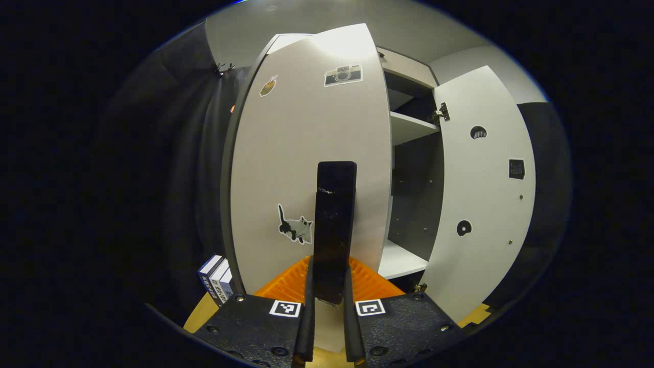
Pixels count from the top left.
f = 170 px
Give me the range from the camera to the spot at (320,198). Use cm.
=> Approximately 11.4 cm.
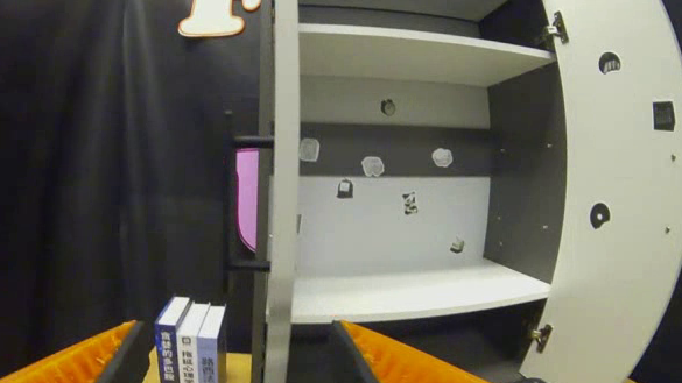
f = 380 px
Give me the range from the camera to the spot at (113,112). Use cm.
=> Approximately 72.8 cm.
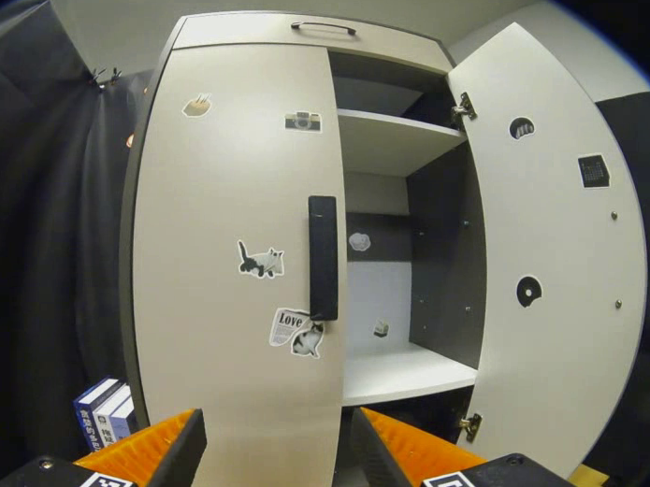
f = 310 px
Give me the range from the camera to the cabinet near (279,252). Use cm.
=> Approximately 32.0 cm.
